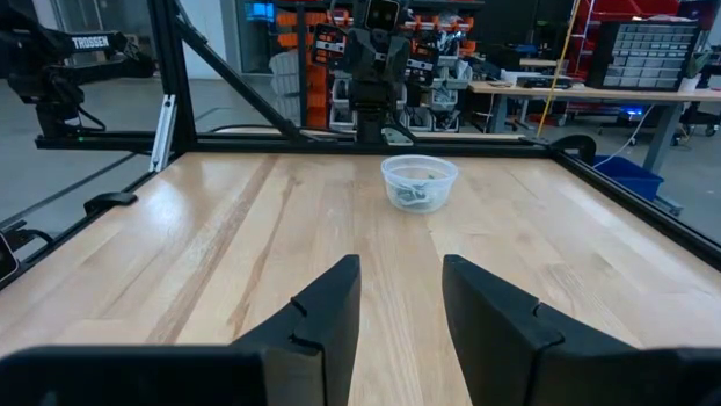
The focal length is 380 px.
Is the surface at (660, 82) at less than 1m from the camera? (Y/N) N
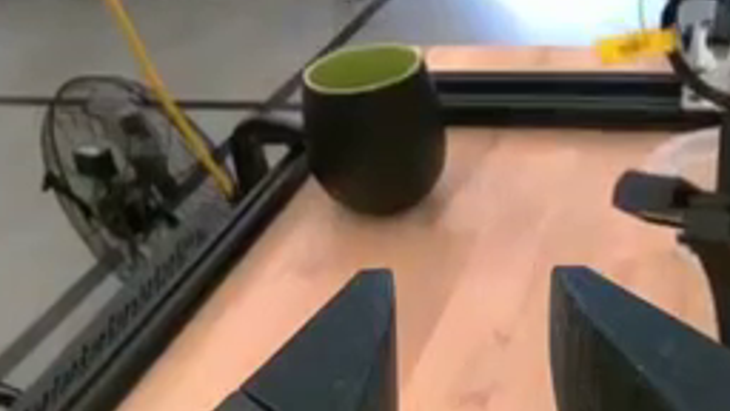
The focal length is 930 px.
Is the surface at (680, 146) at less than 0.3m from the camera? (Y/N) N
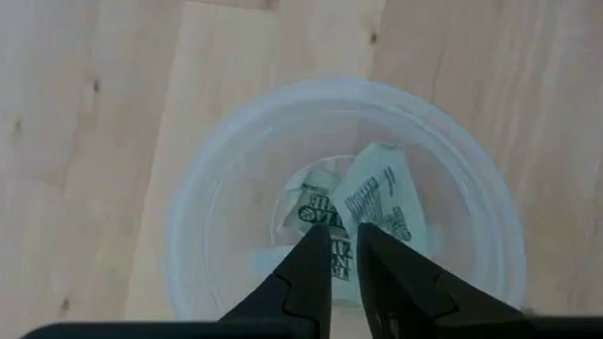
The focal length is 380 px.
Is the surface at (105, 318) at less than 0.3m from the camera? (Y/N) Y
